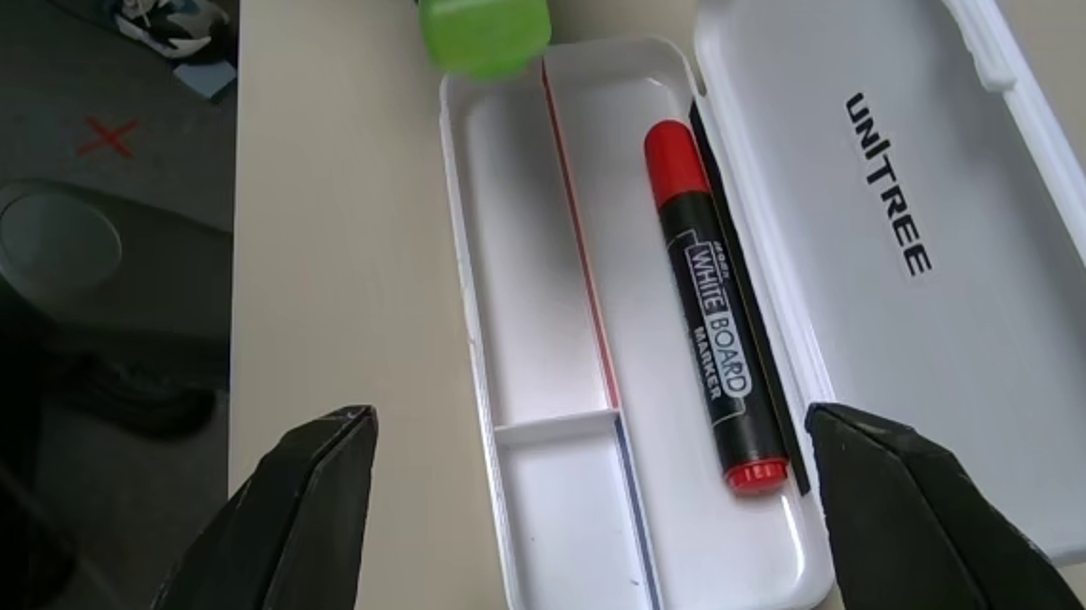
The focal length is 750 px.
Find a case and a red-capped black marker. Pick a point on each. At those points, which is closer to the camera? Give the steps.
Case: pixel (946, 285), depth ≈ 17.0 cm
Red-capped black marker: pixel (738, 407), depth ≈ 20.6 cm
Comparison: 17.0 < 20.6
Closer to the camera: case
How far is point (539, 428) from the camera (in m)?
0.21
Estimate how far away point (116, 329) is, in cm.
39.1
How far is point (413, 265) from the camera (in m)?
0.24
